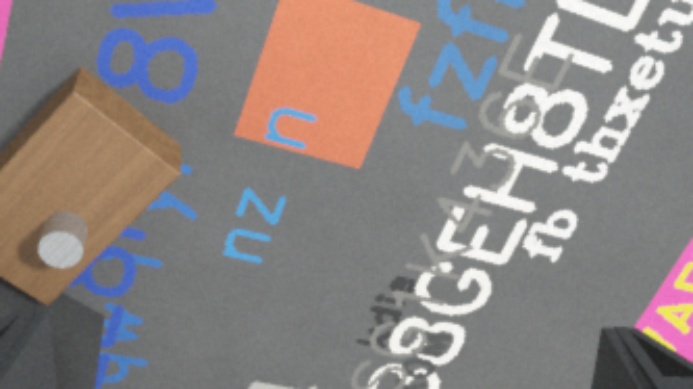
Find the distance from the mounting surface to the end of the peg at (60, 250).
0.5in
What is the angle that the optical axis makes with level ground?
59°
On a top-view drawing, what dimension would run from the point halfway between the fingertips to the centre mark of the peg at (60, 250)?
3.3in
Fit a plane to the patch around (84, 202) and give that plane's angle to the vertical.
89°
